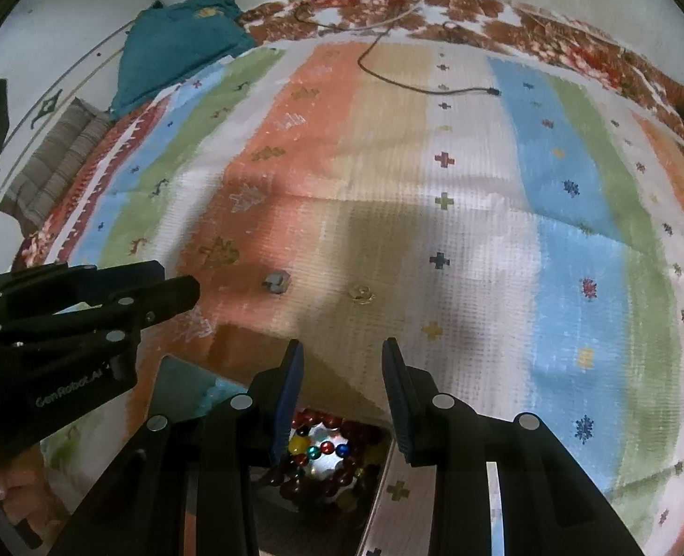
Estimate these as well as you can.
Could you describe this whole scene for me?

A black gripper reaches over a colourful striped cloth dotted with small printed motifs. Two small trinkets lie on the cloth, and below them is an open container holding shiny beads. Cushions, a dark cable and a floral fabric can be seen towards the back.

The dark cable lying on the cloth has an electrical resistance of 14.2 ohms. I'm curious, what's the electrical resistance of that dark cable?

The dark cable's resistance is 14.2 ohms.

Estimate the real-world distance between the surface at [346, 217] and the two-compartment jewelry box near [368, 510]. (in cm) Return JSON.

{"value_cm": 22.9}

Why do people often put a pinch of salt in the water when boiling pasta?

To season the pasta

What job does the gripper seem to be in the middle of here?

Sorting small jewellery into a box

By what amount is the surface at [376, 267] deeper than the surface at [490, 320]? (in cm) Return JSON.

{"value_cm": 3.6}

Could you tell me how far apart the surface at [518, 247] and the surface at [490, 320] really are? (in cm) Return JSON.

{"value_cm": 6.7}

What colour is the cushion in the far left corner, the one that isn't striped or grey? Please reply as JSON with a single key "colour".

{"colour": "teal"}

